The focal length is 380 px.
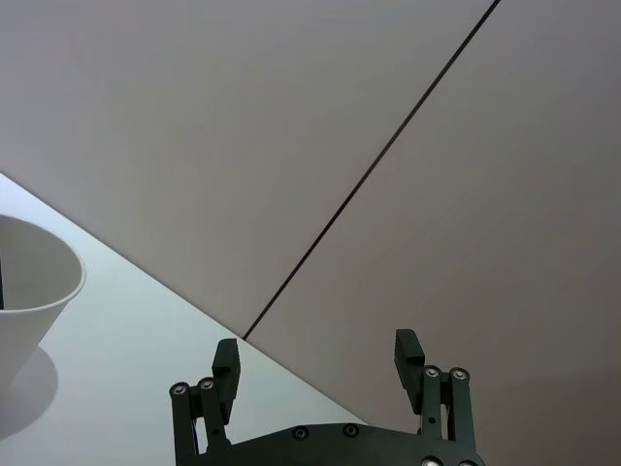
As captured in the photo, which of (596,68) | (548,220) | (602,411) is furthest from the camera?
(602,411)

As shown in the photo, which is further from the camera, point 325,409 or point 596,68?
point 325,409

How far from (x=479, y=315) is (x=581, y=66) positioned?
25.0 centimetres

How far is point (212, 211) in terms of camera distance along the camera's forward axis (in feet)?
1.41

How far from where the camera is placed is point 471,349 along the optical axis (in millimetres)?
418

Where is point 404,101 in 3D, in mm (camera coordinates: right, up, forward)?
(92, 126, 363)

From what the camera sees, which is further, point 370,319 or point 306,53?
point 370,319

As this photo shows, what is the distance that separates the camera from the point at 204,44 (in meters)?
0.38

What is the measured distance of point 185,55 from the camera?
0.39 m

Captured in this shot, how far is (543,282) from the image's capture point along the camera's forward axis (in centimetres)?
38.2

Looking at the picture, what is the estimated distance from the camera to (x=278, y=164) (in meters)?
0.40

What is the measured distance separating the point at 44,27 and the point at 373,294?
457mm

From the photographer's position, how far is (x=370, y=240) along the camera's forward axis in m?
0.41

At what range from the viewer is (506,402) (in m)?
0.43

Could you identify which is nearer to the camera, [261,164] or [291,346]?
[261,164]

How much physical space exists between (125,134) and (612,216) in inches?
19.75

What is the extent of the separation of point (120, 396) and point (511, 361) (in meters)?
0.39

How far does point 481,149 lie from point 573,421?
1.046 feet

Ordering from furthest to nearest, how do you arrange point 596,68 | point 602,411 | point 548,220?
point 602,411
point 548,220
point 596,68

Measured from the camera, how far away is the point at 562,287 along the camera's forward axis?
380mm

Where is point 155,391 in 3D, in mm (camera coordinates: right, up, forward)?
(-136, -142, 340)

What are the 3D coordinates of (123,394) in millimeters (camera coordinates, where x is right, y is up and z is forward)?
(-155, -137, 321)

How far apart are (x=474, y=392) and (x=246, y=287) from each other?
288 mm
